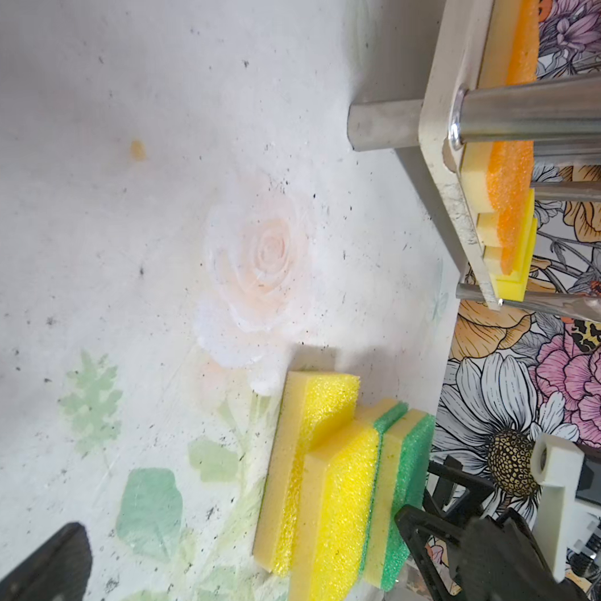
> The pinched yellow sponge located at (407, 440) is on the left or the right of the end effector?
Right
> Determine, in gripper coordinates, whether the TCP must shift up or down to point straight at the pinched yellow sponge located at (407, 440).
Down
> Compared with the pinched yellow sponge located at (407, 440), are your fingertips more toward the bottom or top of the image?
Bottom
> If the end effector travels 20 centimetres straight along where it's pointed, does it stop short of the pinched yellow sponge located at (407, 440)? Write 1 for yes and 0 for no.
0
